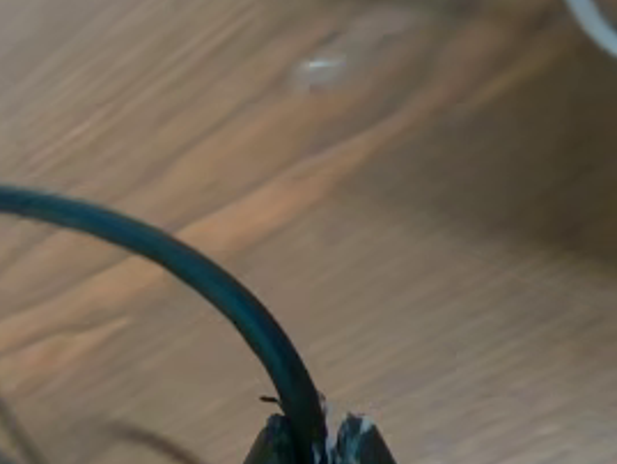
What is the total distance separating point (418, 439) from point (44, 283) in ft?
0.55

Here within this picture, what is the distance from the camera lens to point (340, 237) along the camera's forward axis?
0.25 m

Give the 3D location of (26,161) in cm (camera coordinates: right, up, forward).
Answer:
(-12.3, 3.1, 32.2)

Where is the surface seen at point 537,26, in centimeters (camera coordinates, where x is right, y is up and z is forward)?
(7.1, 6.4, 22.9)

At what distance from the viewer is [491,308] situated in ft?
0.73

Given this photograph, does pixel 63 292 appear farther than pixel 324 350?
Yes

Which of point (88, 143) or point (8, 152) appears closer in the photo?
point (88, 143)

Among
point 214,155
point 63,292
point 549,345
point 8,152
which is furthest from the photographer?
point 8,152

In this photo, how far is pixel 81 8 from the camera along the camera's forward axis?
0.32 meters

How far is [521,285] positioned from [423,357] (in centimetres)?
3.7

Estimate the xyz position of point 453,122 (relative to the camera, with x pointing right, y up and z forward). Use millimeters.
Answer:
(46, 35, 236)

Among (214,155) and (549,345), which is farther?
(214,155)

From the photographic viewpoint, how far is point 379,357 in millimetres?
235

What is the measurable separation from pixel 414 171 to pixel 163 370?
0.378ft

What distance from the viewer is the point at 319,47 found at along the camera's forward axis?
0.866ft

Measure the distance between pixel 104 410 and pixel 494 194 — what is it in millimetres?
163

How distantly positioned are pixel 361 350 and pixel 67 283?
13.0 centimetres

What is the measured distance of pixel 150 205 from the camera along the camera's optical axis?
28.7 cm

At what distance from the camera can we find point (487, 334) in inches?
8.69

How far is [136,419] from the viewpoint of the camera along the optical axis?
0.27 metres

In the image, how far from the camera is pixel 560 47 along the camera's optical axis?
0.23m

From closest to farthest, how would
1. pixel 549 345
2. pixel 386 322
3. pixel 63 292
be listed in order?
pixel 549 345, pixel 386 322, pixel 63 292

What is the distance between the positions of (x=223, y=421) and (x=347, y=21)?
0.476ft
